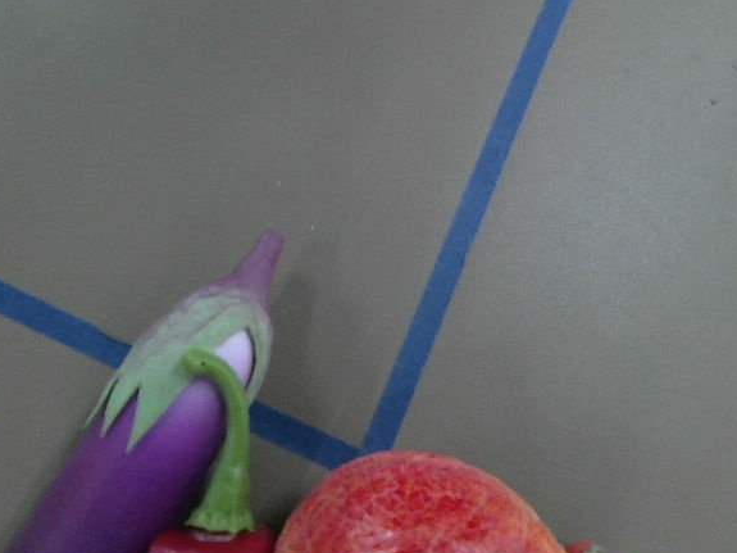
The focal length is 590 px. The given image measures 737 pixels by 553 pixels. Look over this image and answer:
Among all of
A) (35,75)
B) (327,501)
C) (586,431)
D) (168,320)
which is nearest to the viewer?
(327,501)

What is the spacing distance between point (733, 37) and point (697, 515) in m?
0.193

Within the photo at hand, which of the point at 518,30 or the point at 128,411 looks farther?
the point at 518,30

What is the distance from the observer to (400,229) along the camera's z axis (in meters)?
0.217

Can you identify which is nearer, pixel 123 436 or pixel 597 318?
pixel 123 436

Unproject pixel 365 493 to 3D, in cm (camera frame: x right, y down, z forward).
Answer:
(-0.1, 5.1, 14.0)

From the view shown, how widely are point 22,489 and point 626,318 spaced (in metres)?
0.210

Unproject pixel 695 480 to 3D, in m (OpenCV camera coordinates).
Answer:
(0.111, 0.069, 0.199)

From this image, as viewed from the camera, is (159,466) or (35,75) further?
(35,75)

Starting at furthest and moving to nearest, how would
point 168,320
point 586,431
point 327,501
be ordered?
point 586,431 > point 168,320 > point 327,501

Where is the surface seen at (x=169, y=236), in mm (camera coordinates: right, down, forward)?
(-71, -14, 211)

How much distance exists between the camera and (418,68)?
0.771 ft

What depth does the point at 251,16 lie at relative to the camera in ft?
0.779

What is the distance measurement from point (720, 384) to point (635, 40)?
0.142m

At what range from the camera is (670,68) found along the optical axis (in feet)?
0.795

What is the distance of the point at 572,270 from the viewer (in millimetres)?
216

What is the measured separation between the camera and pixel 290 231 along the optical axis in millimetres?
214

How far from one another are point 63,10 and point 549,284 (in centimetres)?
21.5

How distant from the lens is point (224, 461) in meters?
0.165

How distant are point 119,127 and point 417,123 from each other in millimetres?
112

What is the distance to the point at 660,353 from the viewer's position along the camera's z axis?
21.0cm

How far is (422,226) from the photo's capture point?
0.714 feet
